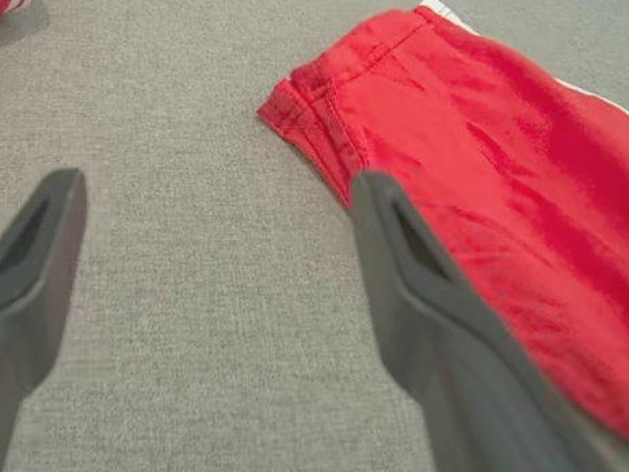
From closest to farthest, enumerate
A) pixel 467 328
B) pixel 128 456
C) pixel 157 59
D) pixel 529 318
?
1. pixel 467 328
2. pixel 128 456
3. pixel 529 318
4. pixel 157 59

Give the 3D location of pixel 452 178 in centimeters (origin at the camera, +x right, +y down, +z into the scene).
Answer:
(5.4, -2.4, 27.8)

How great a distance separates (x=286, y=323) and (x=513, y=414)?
176 mm

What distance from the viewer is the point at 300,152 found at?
0.295m

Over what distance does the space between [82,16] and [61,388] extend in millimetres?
195

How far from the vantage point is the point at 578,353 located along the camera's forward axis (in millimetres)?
253

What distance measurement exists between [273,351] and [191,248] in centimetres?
4.9

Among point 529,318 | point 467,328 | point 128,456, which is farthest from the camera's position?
point 529,318

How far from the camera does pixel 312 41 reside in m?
0.349

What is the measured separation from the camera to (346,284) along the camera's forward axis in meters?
0.263

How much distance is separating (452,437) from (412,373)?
0.038 feet

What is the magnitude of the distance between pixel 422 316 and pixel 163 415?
0.154 meters

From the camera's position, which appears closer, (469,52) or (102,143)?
(102,143)

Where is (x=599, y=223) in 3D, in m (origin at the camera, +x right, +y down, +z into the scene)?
(0.113, -0.006, 0.289)

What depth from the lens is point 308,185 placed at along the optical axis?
285mm

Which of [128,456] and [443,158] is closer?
[128,456]

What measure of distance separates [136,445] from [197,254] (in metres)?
0.072

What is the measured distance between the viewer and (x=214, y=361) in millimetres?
231

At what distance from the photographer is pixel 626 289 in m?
0.272

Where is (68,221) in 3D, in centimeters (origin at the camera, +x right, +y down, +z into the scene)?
(-3.4, -0.2, 8.9)

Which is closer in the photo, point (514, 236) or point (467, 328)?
point (467, 328)

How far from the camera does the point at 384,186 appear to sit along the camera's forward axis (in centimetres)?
10.1

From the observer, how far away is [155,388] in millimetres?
220
